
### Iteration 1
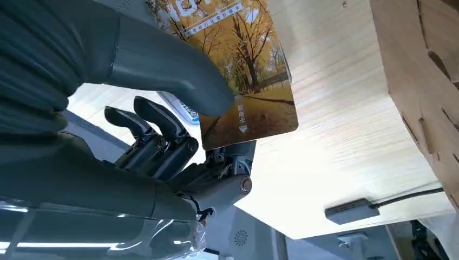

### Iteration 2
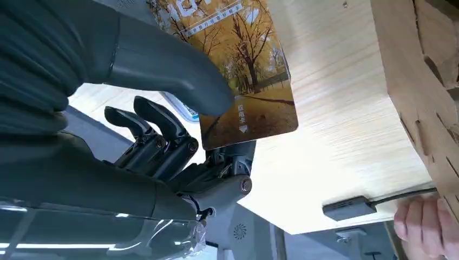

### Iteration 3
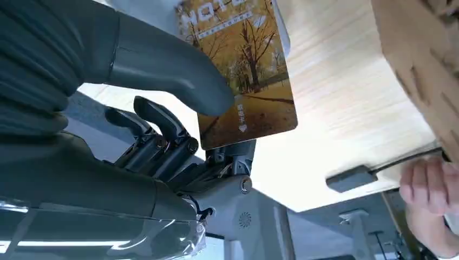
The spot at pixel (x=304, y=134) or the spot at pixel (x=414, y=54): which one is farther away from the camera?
the spot at pixel (x=304, y=134)
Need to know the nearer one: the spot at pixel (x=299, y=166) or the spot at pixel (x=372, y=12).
the spot at pixel (x=372, y=12)
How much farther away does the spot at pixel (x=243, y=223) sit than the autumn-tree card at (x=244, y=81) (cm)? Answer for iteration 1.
126.5 cm
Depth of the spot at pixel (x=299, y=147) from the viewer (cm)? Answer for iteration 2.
27.3 cm
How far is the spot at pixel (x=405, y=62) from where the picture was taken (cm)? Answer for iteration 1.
12.6 cm
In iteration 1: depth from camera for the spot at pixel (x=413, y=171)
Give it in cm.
30.8 cm
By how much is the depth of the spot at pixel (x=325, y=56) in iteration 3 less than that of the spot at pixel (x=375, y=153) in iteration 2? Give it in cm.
7.0 cm
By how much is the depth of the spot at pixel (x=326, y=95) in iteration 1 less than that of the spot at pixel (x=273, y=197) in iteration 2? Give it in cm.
17.7 cm
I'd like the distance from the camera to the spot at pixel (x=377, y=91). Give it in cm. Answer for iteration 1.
20.4 cm
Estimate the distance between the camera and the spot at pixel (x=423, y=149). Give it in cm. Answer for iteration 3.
35.4 cm
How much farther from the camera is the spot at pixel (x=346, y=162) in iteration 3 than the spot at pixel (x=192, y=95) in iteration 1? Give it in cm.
27.6 cm
